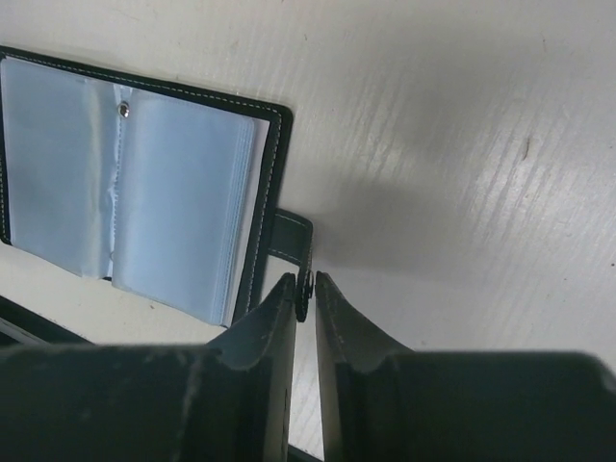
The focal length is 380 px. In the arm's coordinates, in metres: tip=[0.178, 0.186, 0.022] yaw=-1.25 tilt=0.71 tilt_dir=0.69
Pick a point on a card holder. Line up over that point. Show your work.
Card holder: at (141, 182)
Going straight down, the gripper lands at: (313, 272)
Gap right in the image: about -0.076 m
Gap up in the image: about 0.037 m
Image right, in the arm's axes = (cos(yaw), sin(yaw)) = (cos(-1.25), sin(-1.25)) = (0.315, -0.949)
Image up, in the arm's axes = (-sin(yaw), cos(yaw)) = (0.949, 0.315)
Move = gap right * image right + gap up * image up = -0.076 * (0.315, -0.949) + 0.037 * (0.949, 0.315) = (0.011, 0.084) m
New position = tip + move = (0.178, 0.186) + (0.011, 0.084) = (0.189, 0.270) m
Length of the move = sqrt(0.011^2 + 0.084^2) = 0.085 m
Lined up to begin with (within 0.02 m)? 0.085 >= 0.02, so no
